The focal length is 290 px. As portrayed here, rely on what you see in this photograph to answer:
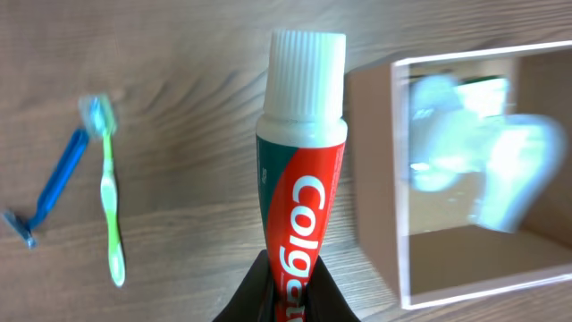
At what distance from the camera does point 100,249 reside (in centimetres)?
28.8

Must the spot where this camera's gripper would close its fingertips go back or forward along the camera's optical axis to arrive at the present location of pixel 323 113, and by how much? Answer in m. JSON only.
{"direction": "back", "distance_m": 0.031}

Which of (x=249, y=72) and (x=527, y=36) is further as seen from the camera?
(x=527, y=36)

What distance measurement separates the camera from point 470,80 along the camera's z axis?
283 millimetres

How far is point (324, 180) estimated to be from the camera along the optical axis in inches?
2.60

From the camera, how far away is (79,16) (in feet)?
0.806

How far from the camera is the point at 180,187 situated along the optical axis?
0.938 feet

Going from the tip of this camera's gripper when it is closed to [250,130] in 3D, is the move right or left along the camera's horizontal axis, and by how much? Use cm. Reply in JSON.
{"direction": "left", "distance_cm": 3.5}

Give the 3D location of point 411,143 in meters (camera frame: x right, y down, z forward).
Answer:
(0.082, -0.012, 0.192)

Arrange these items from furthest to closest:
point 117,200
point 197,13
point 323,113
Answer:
1. point 117,200
2. point 197,13
3. point 323,113

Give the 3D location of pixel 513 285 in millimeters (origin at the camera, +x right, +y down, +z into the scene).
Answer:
(182, 100, 231)

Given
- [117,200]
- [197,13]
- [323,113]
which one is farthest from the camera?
[117,200]

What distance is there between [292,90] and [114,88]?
258 millimetres

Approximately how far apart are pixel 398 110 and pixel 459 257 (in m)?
0.178

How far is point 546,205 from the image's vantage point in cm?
28.7

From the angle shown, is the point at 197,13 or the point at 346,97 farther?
the point at 346,97

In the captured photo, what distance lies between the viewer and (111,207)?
0.908ft

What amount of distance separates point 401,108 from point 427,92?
0.068 feet

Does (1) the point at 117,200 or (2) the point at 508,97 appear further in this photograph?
(2) the point at 508,97

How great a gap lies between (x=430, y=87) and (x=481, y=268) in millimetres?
177

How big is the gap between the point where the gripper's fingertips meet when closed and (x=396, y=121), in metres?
0.136

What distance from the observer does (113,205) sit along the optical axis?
27.7 cm

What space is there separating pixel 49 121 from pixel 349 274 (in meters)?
0.336

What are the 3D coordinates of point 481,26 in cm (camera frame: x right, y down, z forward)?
(19.5, -13.6, 28.8)

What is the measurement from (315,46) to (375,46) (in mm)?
250

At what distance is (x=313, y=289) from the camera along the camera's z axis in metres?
0.066

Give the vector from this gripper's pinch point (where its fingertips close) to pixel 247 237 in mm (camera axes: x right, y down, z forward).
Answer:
(-41, 45, 210)
